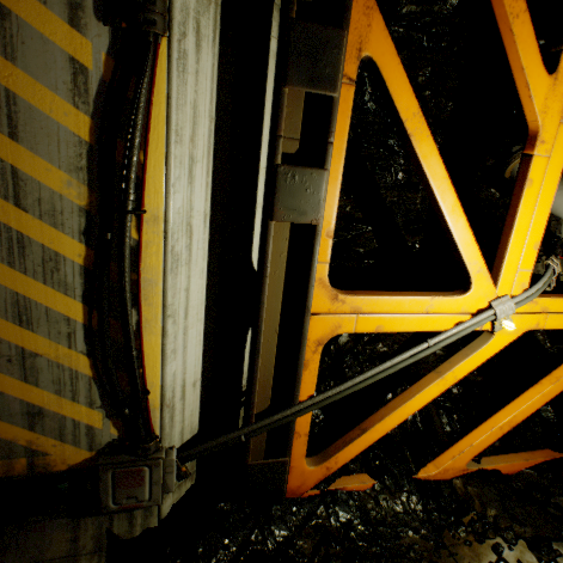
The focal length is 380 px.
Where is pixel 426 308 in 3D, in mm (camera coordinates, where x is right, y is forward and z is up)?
(1512, 3930, -276)

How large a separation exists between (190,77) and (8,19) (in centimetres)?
112

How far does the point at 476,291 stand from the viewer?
400 cm

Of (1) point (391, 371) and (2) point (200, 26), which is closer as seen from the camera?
(2) point (200, 26)

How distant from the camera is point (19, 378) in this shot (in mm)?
3216

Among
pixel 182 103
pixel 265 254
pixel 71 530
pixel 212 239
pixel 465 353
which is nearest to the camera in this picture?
pixel 182 103

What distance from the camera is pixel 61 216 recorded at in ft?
9.40

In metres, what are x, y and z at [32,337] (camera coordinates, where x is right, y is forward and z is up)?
(-1.95, 3.13, -0.43)

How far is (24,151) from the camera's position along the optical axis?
2.67m

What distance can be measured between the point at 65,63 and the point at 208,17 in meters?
1.07

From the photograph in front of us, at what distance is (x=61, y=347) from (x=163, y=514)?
2068 millimetres

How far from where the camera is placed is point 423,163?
11.1ft

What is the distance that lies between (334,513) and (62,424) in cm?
293

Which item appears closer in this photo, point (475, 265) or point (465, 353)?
point (475, 265)

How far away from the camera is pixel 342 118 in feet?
10.1

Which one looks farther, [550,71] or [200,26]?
[550,71]

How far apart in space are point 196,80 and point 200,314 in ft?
6.59

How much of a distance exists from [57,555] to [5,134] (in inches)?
144

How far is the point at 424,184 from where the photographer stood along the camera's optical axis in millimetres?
3561

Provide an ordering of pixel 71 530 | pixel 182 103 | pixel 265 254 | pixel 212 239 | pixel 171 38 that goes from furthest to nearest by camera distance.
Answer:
1. pixel 71 530
2. pixel 212 239
3. pixel 265 254
4. pixel 182 103
5. pixel 171 38

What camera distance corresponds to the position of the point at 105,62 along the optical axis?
2.59 metres

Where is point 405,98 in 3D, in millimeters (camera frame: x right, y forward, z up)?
(1063, 3134, 1562)

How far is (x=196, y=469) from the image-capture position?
4.33 meters
